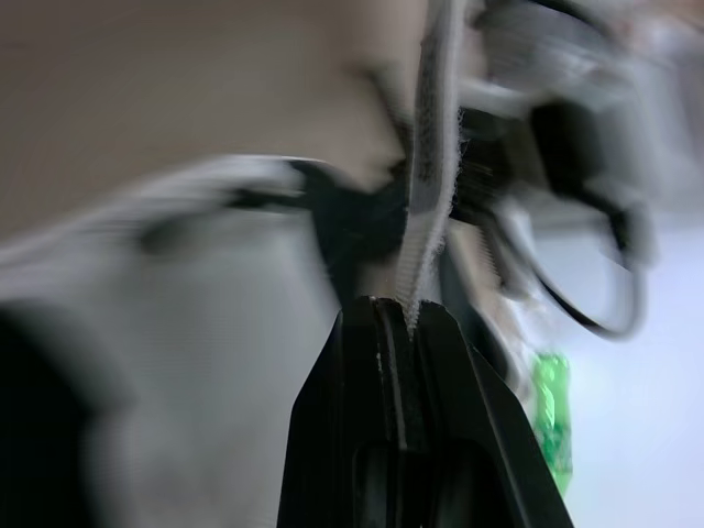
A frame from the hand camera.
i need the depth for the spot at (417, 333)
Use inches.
roughly 2.9 in

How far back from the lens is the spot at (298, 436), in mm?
roughly 61 mm

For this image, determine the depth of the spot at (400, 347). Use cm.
roughly 7.1 cm

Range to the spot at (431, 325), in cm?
roughly 7.4 cm

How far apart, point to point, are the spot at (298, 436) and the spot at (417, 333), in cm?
roughly 2.5 cm

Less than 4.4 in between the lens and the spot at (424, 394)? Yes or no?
yes

